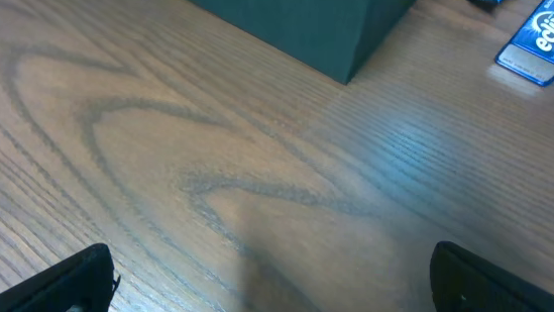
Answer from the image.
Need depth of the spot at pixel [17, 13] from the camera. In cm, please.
The depth is 26.6 cm.
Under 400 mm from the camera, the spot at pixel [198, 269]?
Yes.
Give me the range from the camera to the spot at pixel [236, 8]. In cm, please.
Roughly 24.8 cm from the viewpoint.
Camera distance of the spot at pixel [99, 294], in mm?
The depth is 88 mm.
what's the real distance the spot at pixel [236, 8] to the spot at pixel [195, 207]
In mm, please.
Straight line: 155 mm.
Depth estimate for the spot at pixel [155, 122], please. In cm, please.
Roughly 21.8 cm from the viewpoint.
